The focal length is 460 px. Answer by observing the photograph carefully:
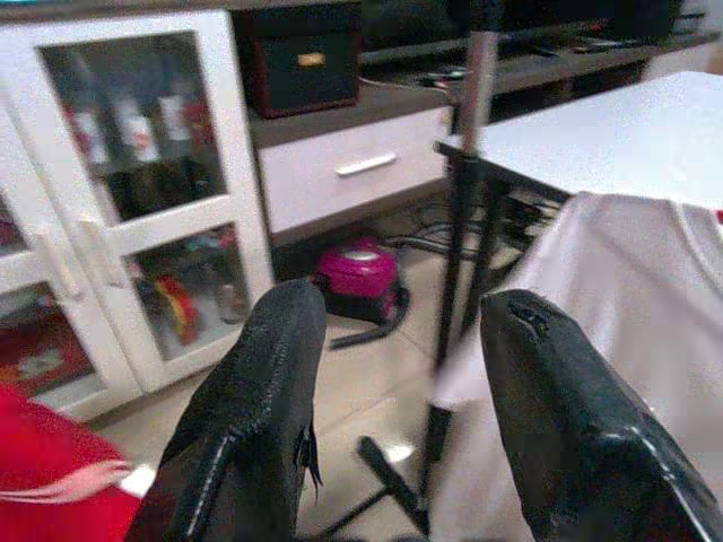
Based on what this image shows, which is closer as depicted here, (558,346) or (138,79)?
(558,346)

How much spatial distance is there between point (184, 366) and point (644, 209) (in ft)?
3.28

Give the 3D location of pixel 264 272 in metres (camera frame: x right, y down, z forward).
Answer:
(-0.235, 0.002, 1.065)

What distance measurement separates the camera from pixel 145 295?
3.215 ft

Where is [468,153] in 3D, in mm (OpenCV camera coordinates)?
(108, -127, 491)

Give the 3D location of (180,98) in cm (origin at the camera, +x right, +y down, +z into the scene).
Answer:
(-33.9, -31.5, 83.2)

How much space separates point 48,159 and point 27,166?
1.16 inches

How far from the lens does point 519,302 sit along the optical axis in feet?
0.28

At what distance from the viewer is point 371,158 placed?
42.85 inches

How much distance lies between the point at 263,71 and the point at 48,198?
44.6 centimetres

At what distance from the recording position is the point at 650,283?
0.34 m

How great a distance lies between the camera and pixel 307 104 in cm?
97.8

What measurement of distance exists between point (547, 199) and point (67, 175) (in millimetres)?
734

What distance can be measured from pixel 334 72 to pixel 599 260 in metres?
0.77

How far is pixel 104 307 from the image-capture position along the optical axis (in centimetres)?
88.0

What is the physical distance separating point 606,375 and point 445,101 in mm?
1152

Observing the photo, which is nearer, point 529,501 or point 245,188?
point 529,501

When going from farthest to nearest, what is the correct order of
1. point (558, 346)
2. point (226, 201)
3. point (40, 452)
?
point (226, 201), point (40, 452), point (558, 346)

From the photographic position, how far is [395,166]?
114.5 centimetres

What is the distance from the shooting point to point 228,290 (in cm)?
108.0

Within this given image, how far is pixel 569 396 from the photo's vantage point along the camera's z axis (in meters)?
0.06

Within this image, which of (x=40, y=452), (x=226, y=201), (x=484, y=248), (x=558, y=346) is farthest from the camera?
(x=226, y=201)

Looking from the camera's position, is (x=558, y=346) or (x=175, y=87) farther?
(x=175, y=87)
